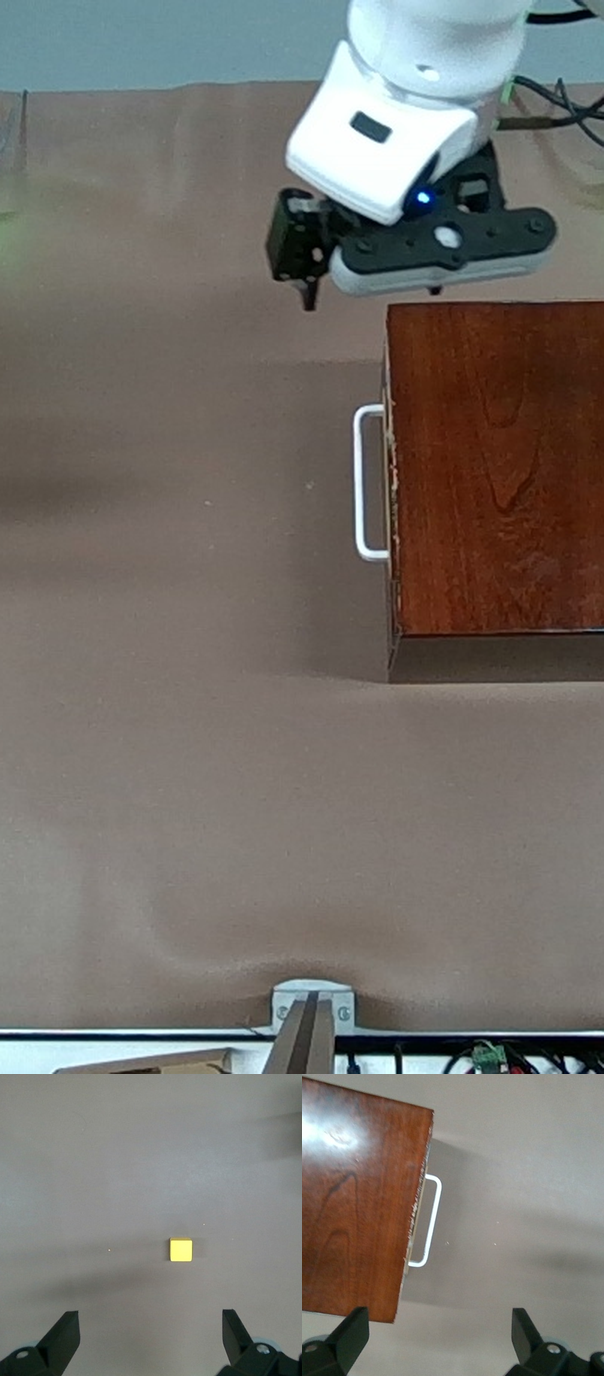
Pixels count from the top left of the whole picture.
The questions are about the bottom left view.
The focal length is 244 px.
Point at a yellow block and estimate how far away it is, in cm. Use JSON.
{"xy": [181, 1249], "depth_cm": 57.5}
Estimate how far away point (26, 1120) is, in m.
0.57
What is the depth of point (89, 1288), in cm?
62.1
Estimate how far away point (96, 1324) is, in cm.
63.2
